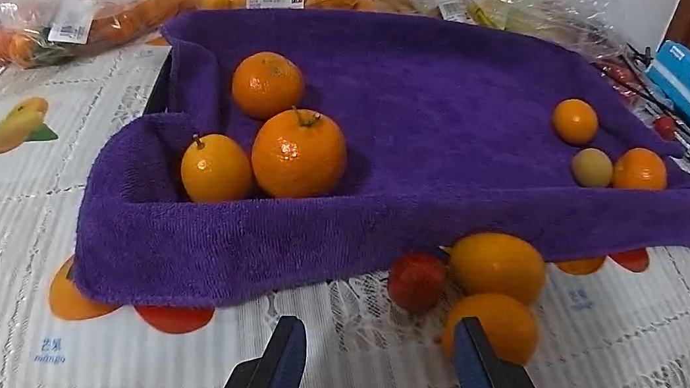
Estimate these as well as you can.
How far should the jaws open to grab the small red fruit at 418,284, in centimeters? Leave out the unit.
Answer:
2.3
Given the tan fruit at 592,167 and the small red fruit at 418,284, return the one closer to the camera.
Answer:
small red fruit
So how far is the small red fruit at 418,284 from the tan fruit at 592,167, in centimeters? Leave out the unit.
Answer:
15.0
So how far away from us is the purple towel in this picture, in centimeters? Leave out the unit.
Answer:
24.1
